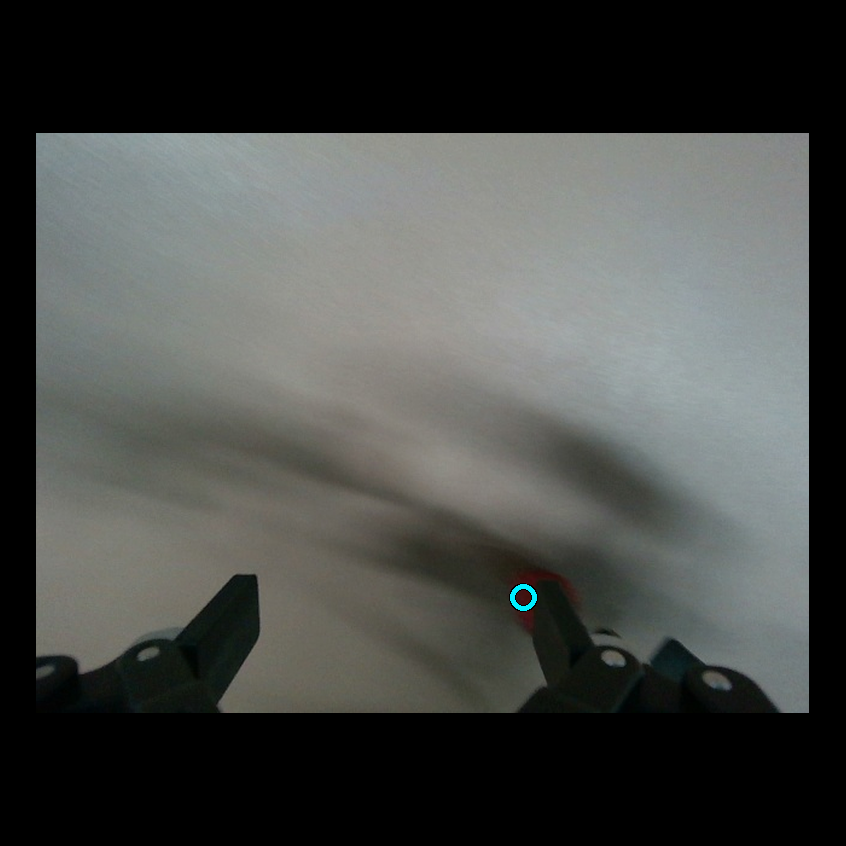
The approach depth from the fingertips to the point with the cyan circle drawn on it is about 73 millimeters.
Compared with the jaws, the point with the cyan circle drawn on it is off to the right.
